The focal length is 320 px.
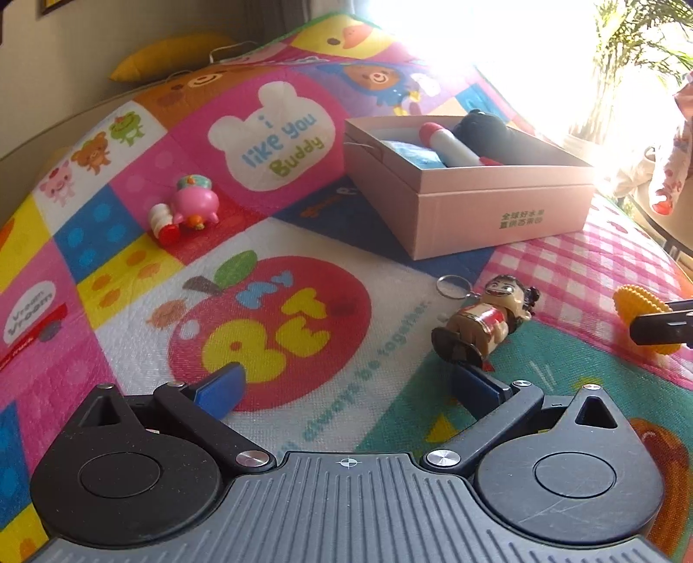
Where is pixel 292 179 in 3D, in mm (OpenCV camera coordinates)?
(-64, -123, 358)

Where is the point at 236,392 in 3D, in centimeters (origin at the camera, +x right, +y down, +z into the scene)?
(-4.6, 4.4, 12.6)

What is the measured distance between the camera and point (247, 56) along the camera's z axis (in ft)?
1.855

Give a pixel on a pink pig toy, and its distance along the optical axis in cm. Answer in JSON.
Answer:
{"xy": [191, 208], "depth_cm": 28.0}

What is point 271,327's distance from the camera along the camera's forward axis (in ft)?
0.620

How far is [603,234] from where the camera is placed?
0.259 metres

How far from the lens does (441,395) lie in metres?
0.148

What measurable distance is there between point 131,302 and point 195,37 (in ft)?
3.024

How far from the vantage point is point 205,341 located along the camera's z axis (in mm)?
181

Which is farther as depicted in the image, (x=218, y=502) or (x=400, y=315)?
(x=400, y=315)

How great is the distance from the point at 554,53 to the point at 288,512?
6.993ft

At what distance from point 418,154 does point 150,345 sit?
274 mm

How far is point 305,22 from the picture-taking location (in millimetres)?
550

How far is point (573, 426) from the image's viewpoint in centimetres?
6.2

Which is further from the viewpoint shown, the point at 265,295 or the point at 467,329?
the point at 265,295

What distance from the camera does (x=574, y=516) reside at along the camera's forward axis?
0.115 feet

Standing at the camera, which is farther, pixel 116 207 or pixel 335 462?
pixel 116 207

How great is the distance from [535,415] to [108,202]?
416 mm
